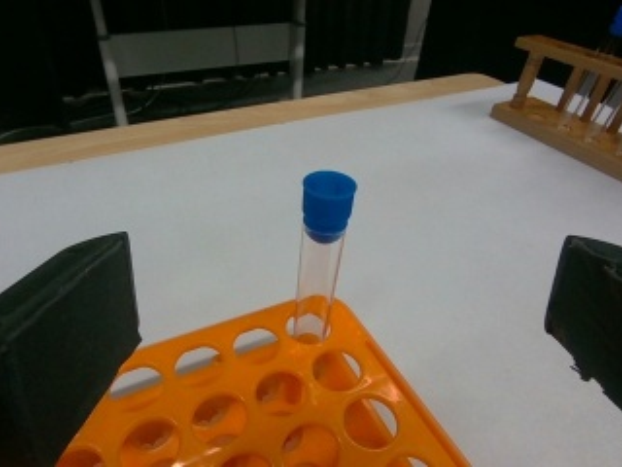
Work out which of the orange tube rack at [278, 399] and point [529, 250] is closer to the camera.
the orange tube rack at [278, 399]
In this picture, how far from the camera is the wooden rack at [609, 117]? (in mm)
416 mm
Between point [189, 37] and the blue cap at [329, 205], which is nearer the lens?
the blue cap at [329, 205]
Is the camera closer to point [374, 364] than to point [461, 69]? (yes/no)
yes
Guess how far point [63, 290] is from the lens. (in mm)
64 mm
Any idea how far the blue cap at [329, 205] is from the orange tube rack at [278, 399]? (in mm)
77 mm
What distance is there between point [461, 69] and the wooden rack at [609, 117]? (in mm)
1041 mm
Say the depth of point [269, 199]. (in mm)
326 mm
